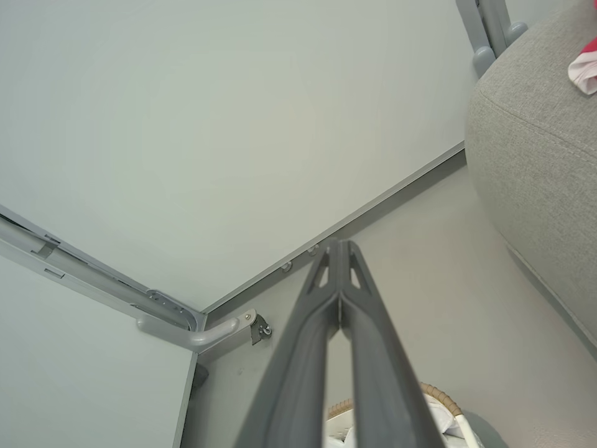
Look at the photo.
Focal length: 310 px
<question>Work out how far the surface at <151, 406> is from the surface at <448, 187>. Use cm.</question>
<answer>About 82.4 centimeters.</answer>
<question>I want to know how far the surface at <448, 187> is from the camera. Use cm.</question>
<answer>About 69.4 centimeters.</answer>
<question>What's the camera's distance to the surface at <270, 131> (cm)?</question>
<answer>About 62.2 centimeters.</answer>
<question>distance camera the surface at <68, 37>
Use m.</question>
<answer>About 0.508 meters.</answer>
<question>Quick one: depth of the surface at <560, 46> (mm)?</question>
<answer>About 239 millimeters.</answer>
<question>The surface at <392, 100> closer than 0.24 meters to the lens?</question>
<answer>No.</answer>
